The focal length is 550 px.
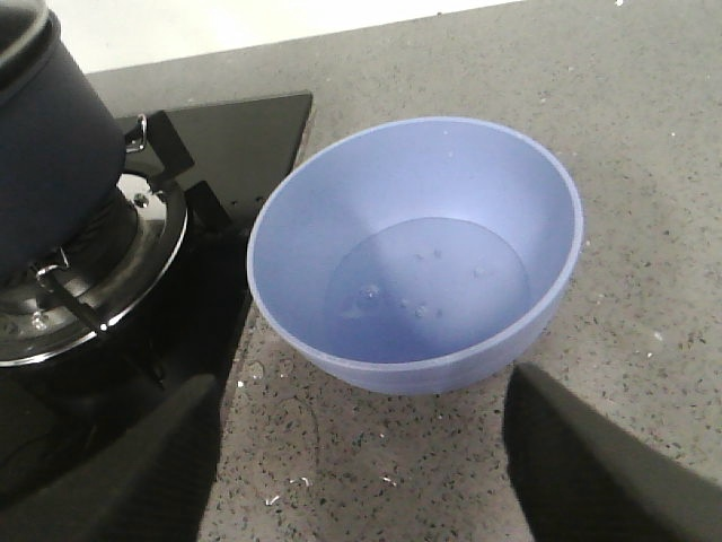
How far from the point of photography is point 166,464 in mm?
84

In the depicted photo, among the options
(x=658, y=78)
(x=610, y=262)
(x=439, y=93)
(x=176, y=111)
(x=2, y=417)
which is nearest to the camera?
(x=610, y=262)

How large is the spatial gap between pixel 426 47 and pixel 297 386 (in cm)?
32.3

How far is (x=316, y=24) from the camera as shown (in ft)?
1.772

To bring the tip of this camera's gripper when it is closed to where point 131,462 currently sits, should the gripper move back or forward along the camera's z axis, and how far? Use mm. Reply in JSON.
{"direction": "back", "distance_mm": 38}

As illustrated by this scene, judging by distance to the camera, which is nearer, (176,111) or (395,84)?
(395,84)

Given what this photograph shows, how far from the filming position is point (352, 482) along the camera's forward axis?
0.250 meters

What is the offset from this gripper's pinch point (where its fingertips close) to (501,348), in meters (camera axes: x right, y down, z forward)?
(0.049, 0.001, 0.085)

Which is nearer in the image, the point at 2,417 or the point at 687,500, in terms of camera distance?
the point at 687,500

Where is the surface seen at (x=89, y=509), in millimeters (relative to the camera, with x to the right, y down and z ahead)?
(-34, 30, 68)

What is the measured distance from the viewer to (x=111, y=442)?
0.289 meters

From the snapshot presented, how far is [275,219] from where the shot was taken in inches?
10.85

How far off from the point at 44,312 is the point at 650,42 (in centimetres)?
45.5

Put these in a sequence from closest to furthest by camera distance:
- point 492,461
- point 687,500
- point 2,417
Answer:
point 687,500 < point 492,461 < point 2,417

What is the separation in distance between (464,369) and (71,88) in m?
0.252

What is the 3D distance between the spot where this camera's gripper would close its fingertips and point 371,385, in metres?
0.106

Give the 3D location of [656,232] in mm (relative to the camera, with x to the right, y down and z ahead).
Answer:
(156, -15, 299)

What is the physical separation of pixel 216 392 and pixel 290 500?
16.5 centimetres

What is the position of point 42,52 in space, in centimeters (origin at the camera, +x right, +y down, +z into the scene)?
(-15.9, -10.1, 27.3)

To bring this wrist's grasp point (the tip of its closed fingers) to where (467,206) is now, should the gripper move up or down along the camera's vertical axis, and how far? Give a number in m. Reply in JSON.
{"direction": "up", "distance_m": 0.061}

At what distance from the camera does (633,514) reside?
6.5 centimetres

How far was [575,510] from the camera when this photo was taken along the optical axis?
0.271 feet

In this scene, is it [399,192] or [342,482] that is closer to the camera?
[342,482]

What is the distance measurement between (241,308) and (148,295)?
6.5 cm

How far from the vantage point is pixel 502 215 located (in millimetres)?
291

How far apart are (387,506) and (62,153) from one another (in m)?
0.238

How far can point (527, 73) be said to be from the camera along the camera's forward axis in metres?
0.418
